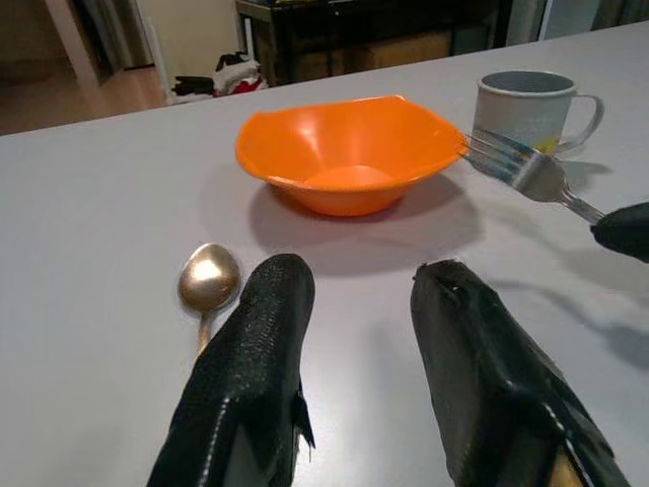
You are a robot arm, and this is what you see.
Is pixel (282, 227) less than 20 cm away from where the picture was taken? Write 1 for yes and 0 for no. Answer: 0
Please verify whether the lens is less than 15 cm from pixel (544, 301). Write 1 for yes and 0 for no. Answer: 0
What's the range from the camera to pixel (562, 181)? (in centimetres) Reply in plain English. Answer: Around 23.4 cm.
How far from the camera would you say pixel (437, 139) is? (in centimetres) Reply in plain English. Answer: It's roughly 35.2 cm from the lens.
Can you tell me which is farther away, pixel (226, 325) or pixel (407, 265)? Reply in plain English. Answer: Pixel (407, 265) is the more distant one.
